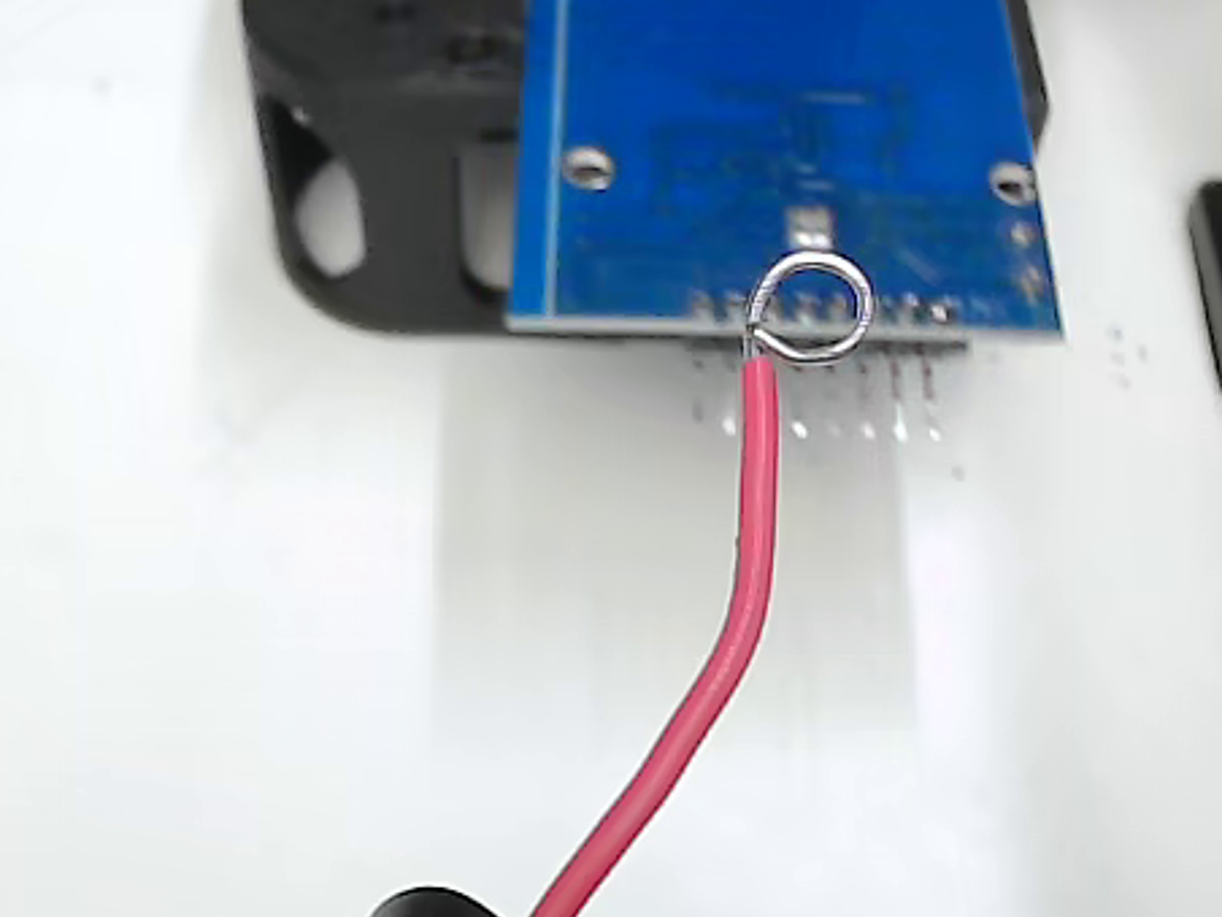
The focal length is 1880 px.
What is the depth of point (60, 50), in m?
0.42
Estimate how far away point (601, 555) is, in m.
0.35
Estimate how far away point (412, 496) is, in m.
0.36
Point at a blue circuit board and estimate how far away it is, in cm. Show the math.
Pixel: (763, 58)
Endpoints: (523, 114), (1023, 114)
Apparent size = 1023 - 523 = 500 px
Actual size ≈ 8.8 cm
Depth = focal length · actual size / apparent size = 1880 · 8.8 / 500 = 33.1 cm
